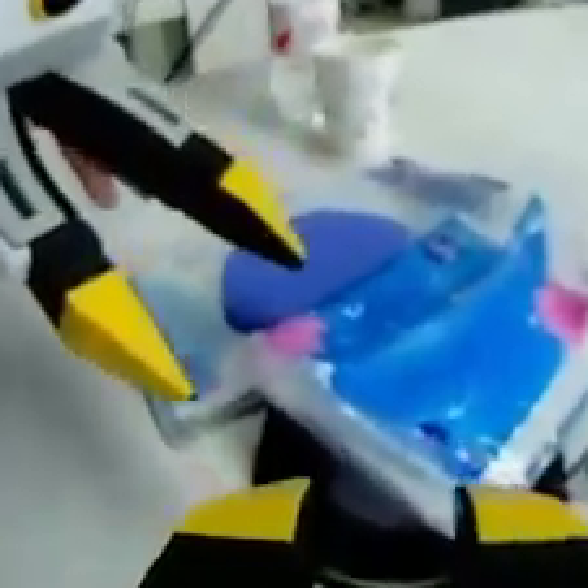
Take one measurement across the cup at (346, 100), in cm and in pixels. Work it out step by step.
Actual size ≈ 5.2 cm
Endpoints: (318, 100), (391, 100)
Size in the image = 391 − 318 = 73 px
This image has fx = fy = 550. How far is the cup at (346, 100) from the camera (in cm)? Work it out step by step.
Distance = focal length × actual size / size in the image = 550 × 5.2 / 73 = 39.2 cm
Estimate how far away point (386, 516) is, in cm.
16.6
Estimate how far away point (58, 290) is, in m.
0.14
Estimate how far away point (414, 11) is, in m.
4.37
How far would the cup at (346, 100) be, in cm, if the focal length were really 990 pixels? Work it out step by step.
Distance = focal length × actual size / size in the image = 990 × 5.2 / 73 = 70.5 cm
